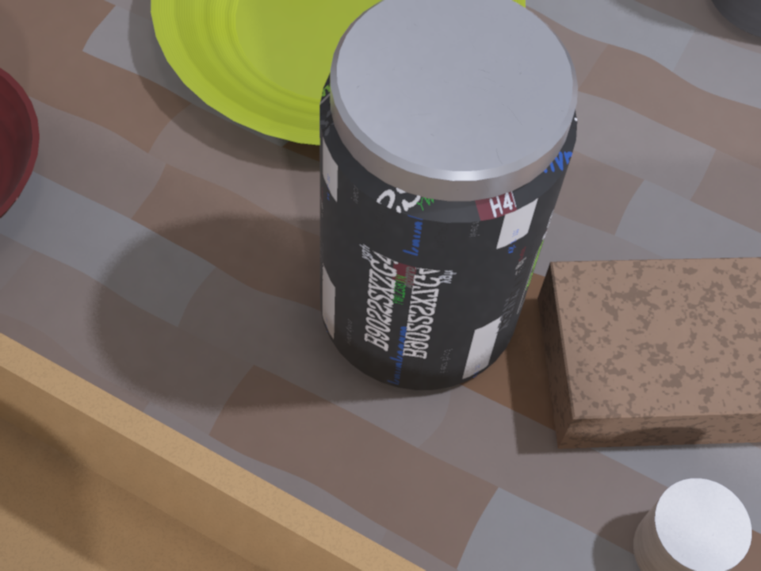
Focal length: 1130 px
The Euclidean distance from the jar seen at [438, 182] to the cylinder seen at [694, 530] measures 16.9 centimeters.
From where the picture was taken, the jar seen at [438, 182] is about 33.9 centimeters away.
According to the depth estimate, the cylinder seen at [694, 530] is 41.0 centimeters from the camera.
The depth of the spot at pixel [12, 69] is 54.1 centimeters.
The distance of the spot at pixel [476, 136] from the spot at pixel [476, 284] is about 6.4 centimeters.
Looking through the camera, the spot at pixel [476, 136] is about 34.3 centimeters away.
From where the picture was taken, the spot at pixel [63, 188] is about 50.9 centimeters away.
